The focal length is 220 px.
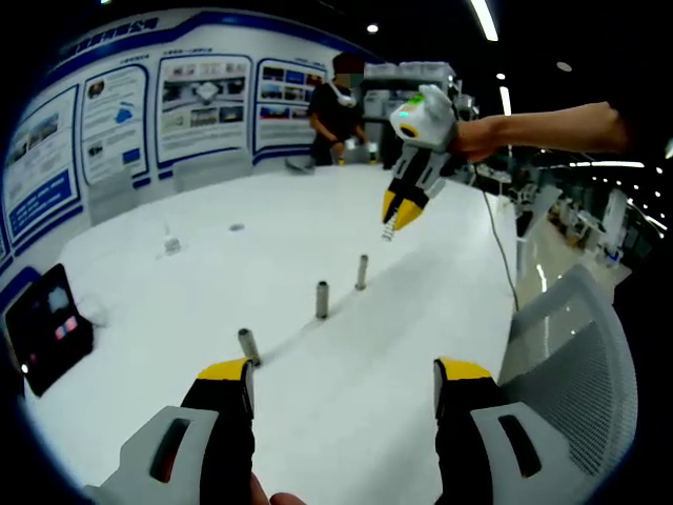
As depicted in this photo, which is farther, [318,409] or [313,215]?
[313,215]

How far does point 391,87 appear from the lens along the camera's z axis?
221.8cm

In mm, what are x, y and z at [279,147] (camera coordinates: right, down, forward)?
(-678, -1226, 2208)

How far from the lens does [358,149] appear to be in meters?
1.51

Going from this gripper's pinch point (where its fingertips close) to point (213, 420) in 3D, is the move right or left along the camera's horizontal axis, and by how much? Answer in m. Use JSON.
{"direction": "left", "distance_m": 0.043}

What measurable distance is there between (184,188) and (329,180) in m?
0.70

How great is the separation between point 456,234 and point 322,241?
15.46 inches

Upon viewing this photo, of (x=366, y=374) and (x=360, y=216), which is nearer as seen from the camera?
(x=366, y=374)

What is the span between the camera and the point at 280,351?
0.24 m

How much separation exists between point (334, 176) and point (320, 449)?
3.745 ft

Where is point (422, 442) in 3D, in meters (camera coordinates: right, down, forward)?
(0.079, 0.178, 0.150)

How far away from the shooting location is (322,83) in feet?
6.98

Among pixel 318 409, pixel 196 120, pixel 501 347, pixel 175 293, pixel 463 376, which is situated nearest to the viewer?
pixel 463 376

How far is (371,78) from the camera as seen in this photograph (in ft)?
6.67

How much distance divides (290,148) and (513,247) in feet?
7.99

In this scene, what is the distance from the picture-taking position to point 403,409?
18.4 centimetres

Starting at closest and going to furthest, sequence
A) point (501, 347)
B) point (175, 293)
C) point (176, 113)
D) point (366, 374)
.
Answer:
point (366, 374) < point (501, 347) < point (175, 293) < point (176, 113)

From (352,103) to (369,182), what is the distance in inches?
29.46

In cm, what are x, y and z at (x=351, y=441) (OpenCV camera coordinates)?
(1.1, 16.9, 15.4)

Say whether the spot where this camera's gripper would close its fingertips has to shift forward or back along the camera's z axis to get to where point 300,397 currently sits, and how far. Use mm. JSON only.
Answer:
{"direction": "forward", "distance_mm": 77}

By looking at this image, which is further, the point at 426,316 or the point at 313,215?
the point at 313,215

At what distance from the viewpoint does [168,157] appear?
1.37 m

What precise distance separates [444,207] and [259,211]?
68.4 centimetres

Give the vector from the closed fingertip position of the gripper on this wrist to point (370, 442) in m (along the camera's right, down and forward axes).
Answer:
(0.025, 0.113, 0.038)

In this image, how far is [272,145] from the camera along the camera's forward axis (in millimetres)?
2140

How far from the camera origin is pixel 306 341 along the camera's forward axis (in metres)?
0.26

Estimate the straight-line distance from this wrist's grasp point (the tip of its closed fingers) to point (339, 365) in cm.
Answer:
13.1
